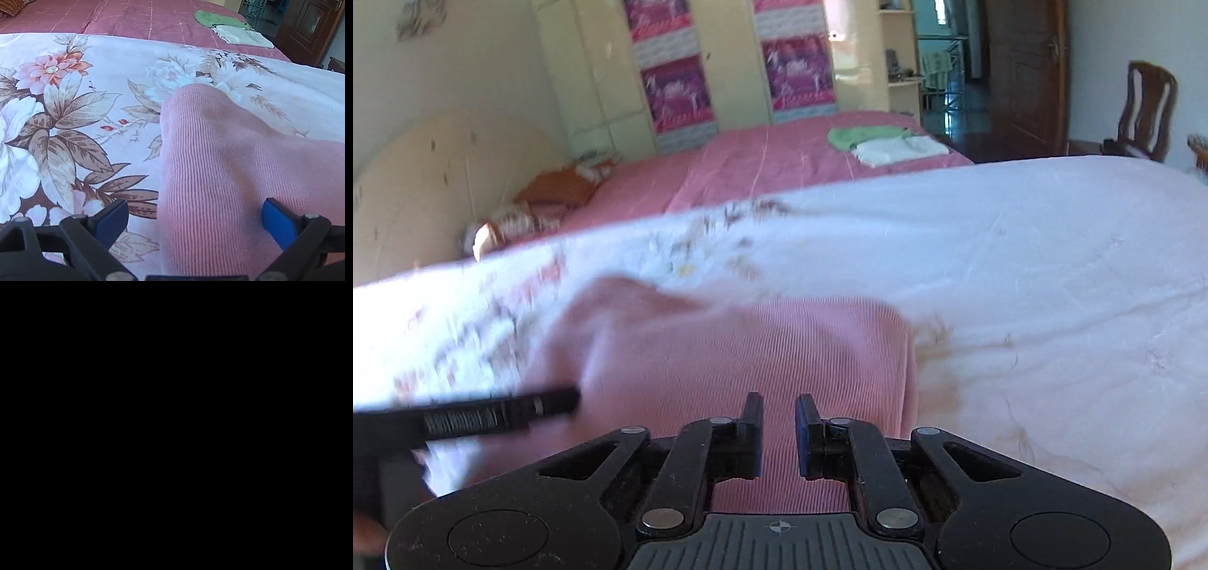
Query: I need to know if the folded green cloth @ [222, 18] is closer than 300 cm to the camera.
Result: yes
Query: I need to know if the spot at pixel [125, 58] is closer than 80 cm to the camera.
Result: yes
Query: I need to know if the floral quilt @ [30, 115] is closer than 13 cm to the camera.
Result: no
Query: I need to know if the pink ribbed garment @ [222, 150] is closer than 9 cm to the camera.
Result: no
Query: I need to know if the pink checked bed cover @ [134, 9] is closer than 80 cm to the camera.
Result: no
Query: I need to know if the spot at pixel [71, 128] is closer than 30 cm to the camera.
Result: yes
